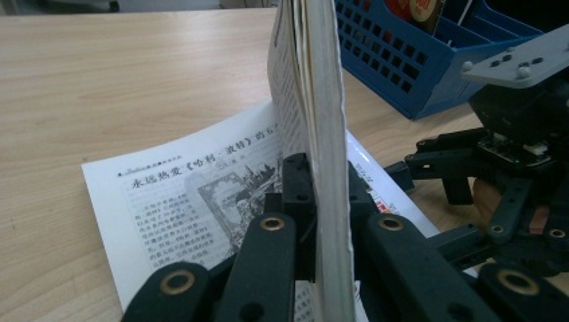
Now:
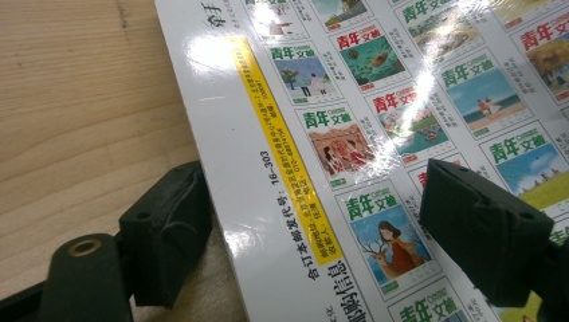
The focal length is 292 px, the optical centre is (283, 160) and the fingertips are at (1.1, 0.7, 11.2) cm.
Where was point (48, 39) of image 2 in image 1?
[35, 204]
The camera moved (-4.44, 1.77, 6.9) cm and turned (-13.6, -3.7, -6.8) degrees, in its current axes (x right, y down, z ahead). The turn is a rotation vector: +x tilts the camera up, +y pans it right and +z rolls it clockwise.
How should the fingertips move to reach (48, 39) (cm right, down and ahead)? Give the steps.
In image 1: (35, 204)
Lens distortion: small
Corrected for the turn = (35, 204) rotated by (13.6, 3.7, 6.8) degrees = (66, 107)
Parallax in y = 107 − 39 = 68 px
Pixels from centre = 107 − 160 = -53 px
Depth = (focal length × move down − pixels from centre × move ahead) / parallax = (292 × 1.77 − (-53) × 6.9) / 68 = (516.84 − (-365.7)) / 68 = 882.54 / 68 = 13.0 cm
Right of the camera ≈ -10.6 cm
Down from the camera ≈ -5.5 cm
Offset = (right, down, depth) − fingertips = (-10.6, -5.5, 13.0) − (1.1, 0.7, 11.2) = (-11.7, -6.2, 1.8) cm
Between the fingers? no
